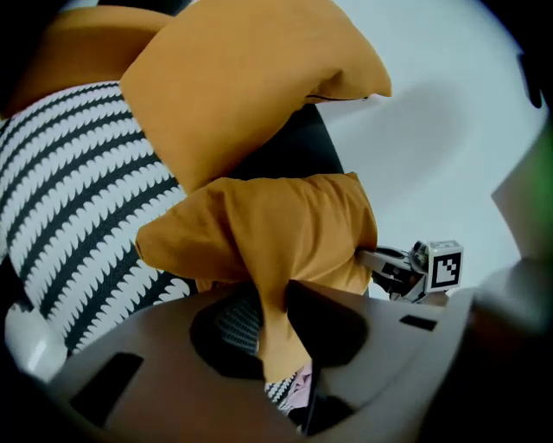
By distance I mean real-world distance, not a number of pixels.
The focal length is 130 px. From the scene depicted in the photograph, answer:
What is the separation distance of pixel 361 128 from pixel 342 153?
3.47 inches

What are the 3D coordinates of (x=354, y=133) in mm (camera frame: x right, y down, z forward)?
(211, -233, 286)

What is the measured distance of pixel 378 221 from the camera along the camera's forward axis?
0.393 metres

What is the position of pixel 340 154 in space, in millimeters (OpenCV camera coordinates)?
(184, -187, 331)

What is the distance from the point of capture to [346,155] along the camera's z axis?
1.075ft

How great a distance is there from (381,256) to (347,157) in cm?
28.5

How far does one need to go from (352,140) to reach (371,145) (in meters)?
0.056

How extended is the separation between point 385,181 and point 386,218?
0.445ft

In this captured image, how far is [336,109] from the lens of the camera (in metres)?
0.269

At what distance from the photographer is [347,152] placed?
0.322m

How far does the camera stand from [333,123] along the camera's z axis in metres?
0.293

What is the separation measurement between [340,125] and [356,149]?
7.9 cm

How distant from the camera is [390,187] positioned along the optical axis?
320 millimetres

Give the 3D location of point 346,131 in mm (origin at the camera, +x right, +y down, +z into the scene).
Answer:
(189, -239, 293)

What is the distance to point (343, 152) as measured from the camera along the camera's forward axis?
32.6 centimetres

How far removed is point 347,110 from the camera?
10.20 inches

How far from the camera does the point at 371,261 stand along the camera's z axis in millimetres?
186
